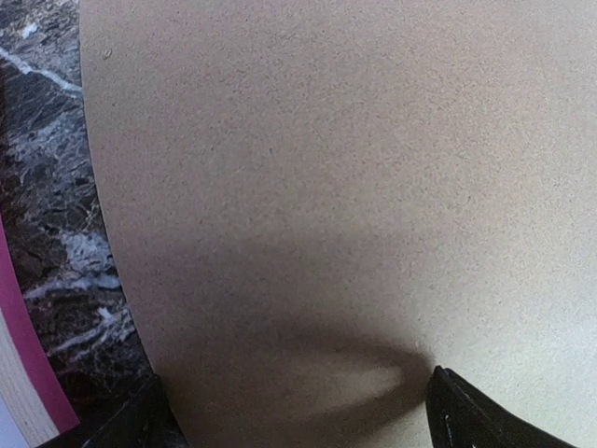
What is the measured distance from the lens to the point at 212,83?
0.10 m

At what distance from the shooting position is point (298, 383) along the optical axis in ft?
0.32

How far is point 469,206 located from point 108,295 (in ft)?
0.43

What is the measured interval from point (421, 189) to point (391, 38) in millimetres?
62

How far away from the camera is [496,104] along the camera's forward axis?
109 mm

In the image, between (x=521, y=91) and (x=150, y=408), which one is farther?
(x=521, y=91)

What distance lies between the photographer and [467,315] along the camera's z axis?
3.90 inches

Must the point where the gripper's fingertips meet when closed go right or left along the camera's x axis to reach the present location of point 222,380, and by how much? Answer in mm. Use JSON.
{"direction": "left", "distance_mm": 25}

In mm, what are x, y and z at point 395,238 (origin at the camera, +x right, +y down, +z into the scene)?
(34, 4, 101)

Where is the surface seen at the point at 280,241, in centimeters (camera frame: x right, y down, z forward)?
(-0.3, 0.5, 9.9)

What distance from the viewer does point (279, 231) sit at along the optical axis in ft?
0.33

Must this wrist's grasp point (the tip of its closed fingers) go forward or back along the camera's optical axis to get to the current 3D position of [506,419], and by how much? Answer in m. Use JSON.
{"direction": "back", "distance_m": 0.037}

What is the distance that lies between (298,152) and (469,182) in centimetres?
6.4

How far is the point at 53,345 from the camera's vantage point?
85 millimetres

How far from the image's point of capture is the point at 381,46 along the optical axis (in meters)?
0.11

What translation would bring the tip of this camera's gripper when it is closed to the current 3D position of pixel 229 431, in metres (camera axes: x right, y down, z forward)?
(-0.023, 0.018, 0.002)

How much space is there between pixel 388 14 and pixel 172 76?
0.297 ft

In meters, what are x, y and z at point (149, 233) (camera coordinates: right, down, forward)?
(-0.046, 0.003, 0.099)

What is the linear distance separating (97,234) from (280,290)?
6.6 centimetres

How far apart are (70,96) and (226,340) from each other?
0.360 ft

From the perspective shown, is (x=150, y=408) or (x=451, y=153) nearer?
(x=150, y=408)

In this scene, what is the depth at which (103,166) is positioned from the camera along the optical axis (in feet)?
0.33

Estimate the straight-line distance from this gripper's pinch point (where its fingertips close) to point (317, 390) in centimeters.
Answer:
0.7

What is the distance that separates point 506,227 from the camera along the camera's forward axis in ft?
0.34
